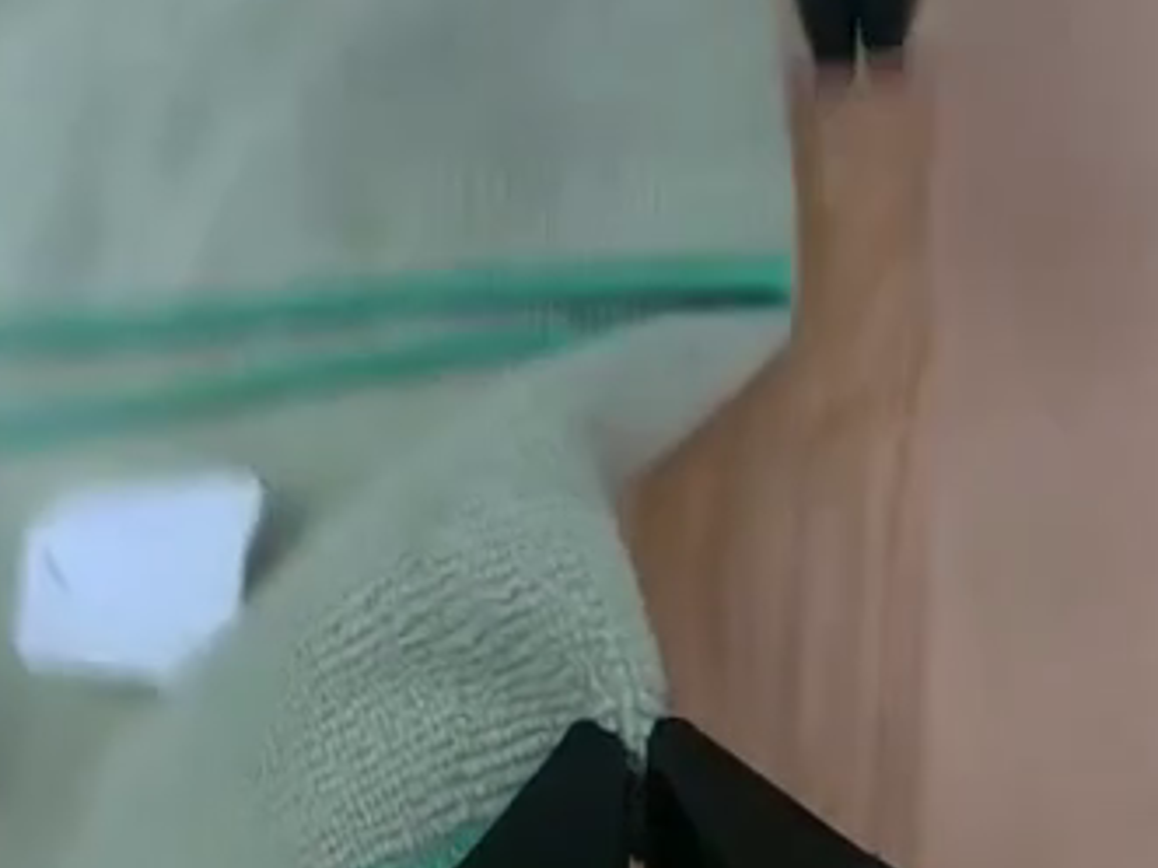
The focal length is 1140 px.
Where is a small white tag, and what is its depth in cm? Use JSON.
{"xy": [134, 561], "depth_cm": 20.3}
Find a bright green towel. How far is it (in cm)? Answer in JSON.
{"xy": [337, 194], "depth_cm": 21.5}
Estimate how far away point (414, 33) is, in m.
0.22
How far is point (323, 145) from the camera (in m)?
0.22
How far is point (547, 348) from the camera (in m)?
0.20
